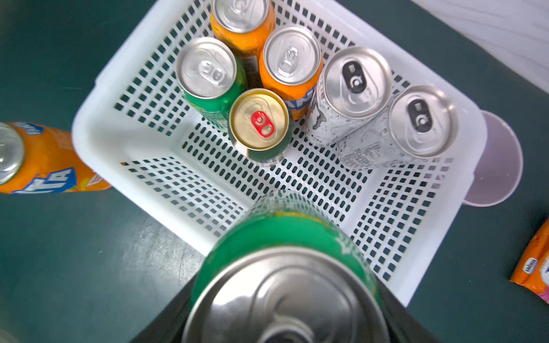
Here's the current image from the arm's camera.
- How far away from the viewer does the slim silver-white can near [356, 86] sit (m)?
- 0.15 m.
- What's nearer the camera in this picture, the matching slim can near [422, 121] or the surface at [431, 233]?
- The matching slim can near [422, 121].
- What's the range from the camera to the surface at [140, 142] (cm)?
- 23 cm.
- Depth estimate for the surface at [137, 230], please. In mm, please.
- 276 mm.
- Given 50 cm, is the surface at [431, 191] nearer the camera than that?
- Yep.
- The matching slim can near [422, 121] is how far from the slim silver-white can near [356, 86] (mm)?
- 56 mm.
